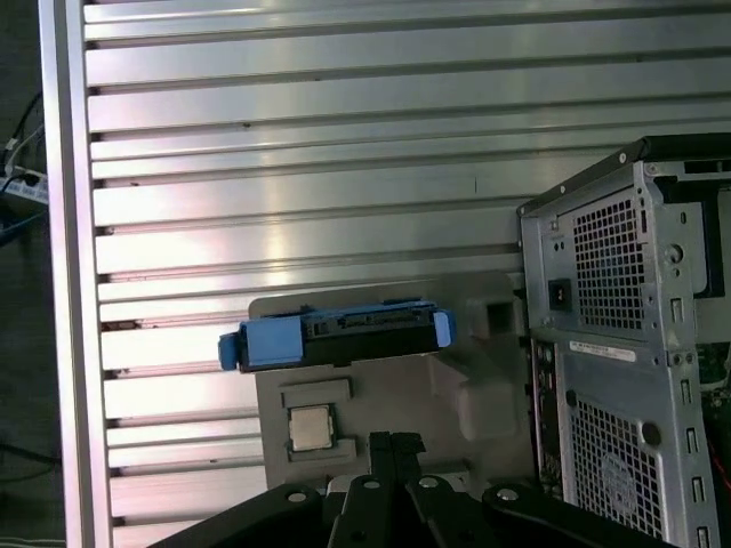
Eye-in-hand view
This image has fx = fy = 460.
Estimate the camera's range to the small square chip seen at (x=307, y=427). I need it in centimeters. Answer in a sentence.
The range from the camera to the small square chip seen at (x=307, y=427) is 35.7 cm.

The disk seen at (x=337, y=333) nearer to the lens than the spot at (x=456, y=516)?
no

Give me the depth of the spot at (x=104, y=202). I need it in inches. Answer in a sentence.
Relative to the camera, the spot at (x=104, y=202) sits at a depth of 14.9 in.

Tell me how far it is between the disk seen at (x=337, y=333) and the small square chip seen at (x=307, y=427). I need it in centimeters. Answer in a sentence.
The vector from the disk seen at (x=337, y=333) to the small square chip seen at (x=307, y=427) has a length of 16.5 cm.

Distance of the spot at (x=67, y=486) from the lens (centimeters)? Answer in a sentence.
The z-distance from the camera to the spot at (x=67, y=486) is 36.6 cm.

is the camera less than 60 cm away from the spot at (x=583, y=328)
yes

